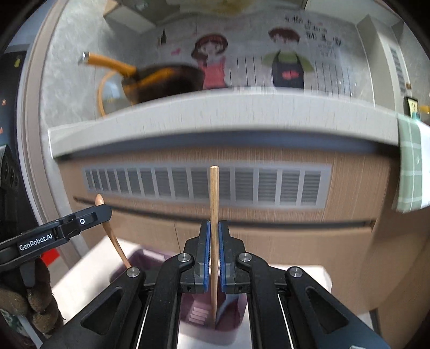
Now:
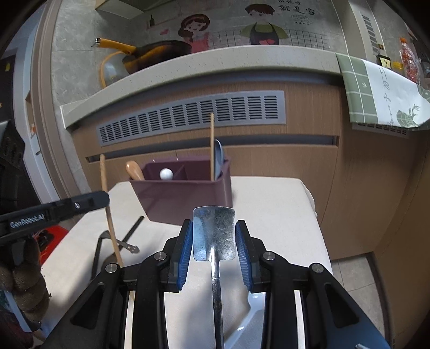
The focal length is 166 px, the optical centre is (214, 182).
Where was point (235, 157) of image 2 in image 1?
[251, 244]
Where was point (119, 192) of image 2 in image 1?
[106, 254]
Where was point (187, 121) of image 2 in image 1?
[192, 193]
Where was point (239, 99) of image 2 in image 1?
[269, 172]
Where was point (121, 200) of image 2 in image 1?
[108, 268]
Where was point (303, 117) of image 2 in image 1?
[346, 200]
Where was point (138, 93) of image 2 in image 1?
[128, 139]
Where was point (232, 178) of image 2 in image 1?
hidden
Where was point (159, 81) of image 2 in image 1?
[154, 130]
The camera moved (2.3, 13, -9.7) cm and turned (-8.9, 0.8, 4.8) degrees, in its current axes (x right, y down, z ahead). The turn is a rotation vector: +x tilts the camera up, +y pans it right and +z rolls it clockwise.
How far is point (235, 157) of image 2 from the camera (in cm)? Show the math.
Match in image 1: (251, 244)
Lens distortion: too large to triangulate
Depth ≈ 41.8 cm
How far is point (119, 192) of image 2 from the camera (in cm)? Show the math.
Match in image 1: (106, 254)
Lens distortion: too large to triangulate
Depth ≈ 46.5 cm
